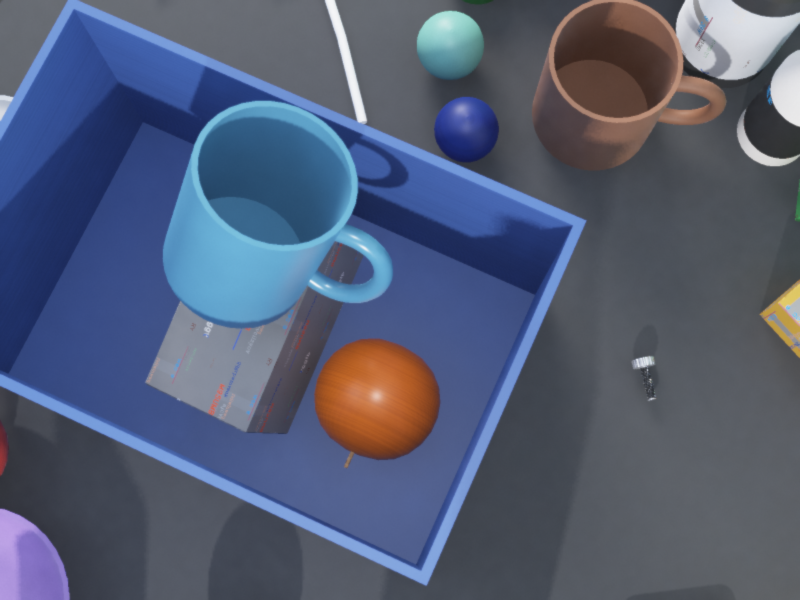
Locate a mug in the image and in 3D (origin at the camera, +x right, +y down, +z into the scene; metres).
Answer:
(269,200), at (-0.074, -0.057, 0.644)

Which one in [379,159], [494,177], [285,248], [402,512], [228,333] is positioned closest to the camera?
[285,248]

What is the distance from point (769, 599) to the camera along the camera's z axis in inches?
27.80

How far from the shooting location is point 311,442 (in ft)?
2.373

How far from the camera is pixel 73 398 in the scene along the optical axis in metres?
0.729

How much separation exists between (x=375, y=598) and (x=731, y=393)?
26.4cm

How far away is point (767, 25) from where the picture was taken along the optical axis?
0.683 m

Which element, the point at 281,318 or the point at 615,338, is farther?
the point at 615,338

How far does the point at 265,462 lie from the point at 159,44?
10.67 inches

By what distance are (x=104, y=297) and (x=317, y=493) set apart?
0.625ft

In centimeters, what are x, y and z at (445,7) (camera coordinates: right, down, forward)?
(3.2, -20.4, 79.0)

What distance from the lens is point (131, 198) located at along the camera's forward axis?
757 mm

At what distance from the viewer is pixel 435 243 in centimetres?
73.2

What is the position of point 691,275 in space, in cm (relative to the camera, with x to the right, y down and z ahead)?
(19.3, -1.6, 75.0)

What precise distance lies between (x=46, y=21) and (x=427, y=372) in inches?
14.61

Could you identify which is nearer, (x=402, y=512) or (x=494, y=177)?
(x=402, y=512)

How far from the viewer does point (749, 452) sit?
72.5 cm

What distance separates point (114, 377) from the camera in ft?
2.402
